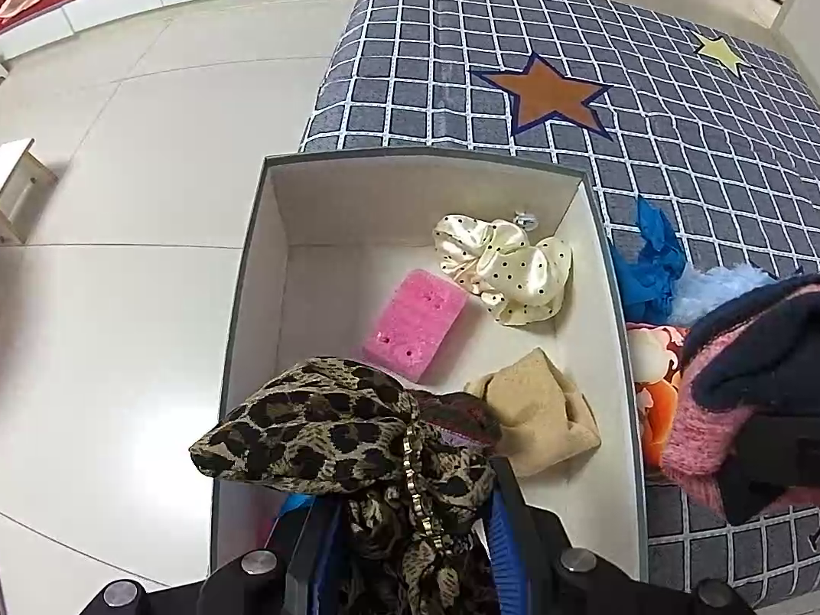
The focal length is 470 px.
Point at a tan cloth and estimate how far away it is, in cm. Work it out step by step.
Location: (544, 414)
Endpoints: (510, 365), (559, 461)
Apparent size = sqrt((559 - 510)^2 + (461 - 365)^2) = 108 px
Actual size: about 6.4 cm
Distance from the camera = focal length * actual size / apparent size = 470 * 6.4 / 108 = 27.9 cm
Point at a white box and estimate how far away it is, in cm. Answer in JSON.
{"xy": [340, 227], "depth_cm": 32.8}
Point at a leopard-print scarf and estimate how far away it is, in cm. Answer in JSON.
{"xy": [332, 427], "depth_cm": 9.9}
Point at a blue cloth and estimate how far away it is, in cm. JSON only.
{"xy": [646, 283], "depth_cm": 30.1}
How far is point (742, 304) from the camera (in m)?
0.106
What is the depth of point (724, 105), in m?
0.448
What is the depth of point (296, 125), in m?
1.141
